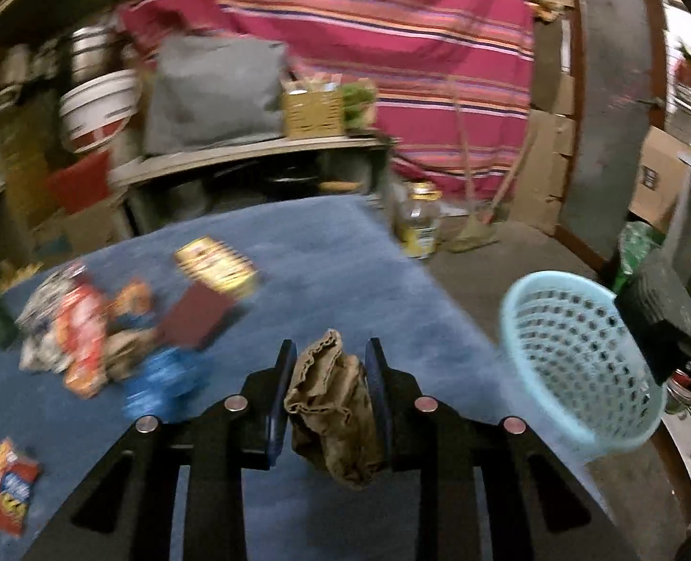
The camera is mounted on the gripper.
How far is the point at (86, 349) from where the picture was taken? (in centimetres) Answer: Approximately 19.0 cm.
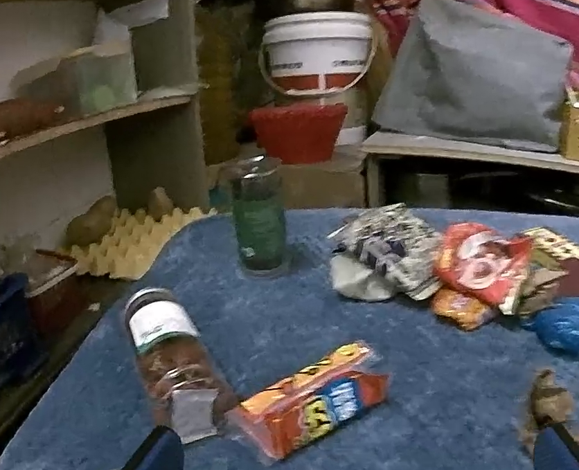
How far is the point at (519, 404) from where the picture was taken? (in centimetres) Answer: Approximately 25.4 cm.
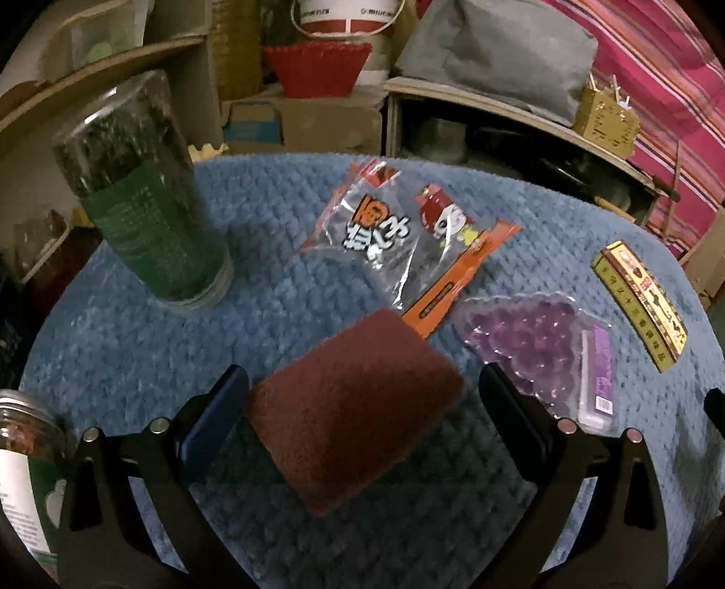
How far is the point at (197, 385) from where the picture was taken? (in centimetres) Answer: Approximately 11.7 cm.
